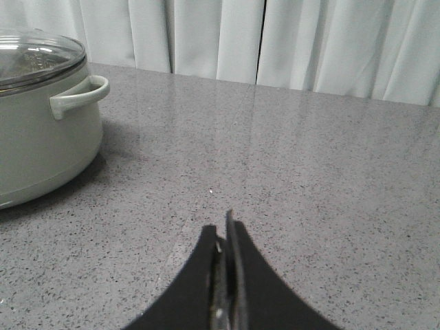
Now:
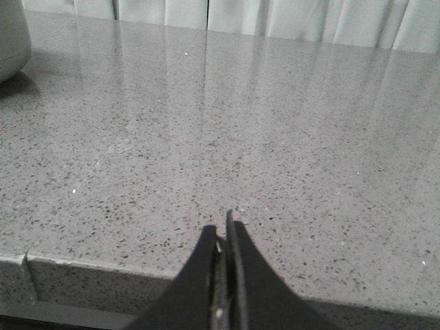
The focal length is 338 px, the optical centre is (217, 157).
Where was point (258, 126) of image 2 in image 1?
[303, 228]
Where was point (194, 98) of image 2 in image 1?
[244, 187]
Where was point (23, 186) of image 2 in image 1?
[100, 306]
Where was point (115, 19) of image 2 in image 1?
[171, 73]
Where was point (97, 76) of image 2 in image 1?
[156, 158]
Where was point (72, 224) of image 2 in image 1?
out of view
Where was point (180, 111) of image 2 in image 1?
[230, 206]
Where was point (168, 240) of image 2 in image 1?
out of view
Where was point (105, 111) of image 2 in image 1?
[164, 206]
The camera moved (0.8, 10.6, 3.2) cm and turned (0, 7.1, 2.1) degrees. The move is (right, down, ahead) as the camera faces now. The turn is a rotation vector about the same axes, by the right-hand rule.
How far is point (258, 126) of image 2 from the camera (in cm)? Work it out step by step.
Same point in image 1: (303, 228)
Lens distortion: small
With the camera's turn undone = (303, 228) rotated by (0, -7.1, -2.1) degrees = (262, 224)
Shift in y = 224 - 126 = 98 px
Pixels from centre = 224 - 157 = 67 px
Depth = (focal length * move down - pixels from centre * move ahead) / shift = (338 * 10.6 - 67 * 3.2) / 98 = (3582.8 - 214.4) / 98 = 3368.4 / 98 = 34.4 cm
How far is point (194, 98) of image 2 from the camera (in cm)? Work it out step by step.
Same point in image 1: (244, 187)
Lens distortion: small
With the camera's turn undone = (244, 187) rotated by (0, -7.1, -2.1) degrees = (203, 187)
Shift in y = 187 - 98 = 89 px
Pixels from centre = 187 - 157 = 30 px
Depth = (focal length * move down - pixels from centre * move ahead) / shift = (338 * 10.6 - 30 * 3.2) / 89 = (3582.8 - 96) / 89 = 3486.8 / 89 = 39.2 cm
